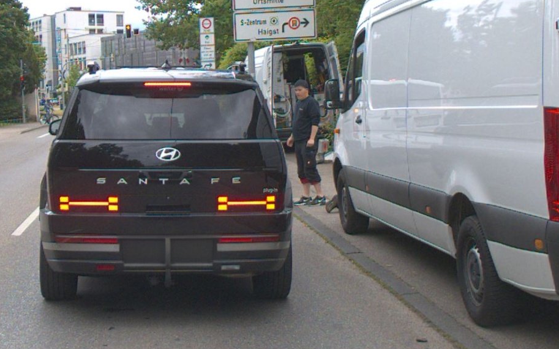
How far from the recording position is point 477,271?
22.7ft

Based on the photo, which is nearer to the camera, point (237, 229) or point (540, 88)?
point (540, 88)

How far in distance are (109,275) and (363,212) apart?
444 centimetres

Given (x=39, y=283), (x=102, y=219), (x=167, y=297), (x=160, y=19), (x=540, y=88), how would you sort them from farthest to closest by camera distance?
(x=160, y=19) > (x=39, y=283) > (x=167, y=297) > (x=102, y=219) > (x=540, y=88)

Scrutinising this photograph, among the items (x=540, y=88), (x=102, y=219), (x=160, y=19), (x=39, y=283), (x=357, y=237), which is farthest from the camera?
(x=160, y=19)

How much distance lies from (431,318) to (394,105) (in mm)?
2208

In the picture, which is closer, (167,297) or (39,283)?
(167,297)

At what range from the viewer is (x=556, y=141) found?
5413mm

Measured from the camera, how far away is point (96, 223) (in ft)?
22.0

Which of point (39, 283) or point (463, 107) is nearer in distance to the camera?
point (463, 107)

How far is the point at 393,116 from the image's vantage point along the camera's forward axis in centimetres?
861

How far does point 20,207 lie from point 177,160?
7.56 metres

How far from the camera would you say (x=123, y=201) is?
261 inches

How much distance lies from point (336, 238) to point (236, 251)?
4128 millimetres

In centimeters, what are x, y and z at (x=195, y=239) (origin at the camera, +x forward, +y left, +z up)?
(673, 58, -42)

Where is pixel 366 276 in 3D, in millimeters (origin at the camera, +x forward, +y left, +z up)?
(8730, -736, -828)

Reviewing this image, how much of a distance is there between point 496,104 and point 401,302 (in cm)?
199

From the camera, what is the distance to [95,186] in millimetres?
6612

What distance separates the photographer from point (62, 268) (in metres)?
6.83

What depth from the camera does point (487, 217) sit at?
6521 mm

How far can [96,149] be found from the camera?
6.54 meters

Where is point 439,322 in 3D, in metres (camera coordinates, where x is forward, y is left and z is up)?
(6.97, -1.08, -0.95)

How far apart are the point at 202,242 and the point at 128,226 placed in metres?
0.51
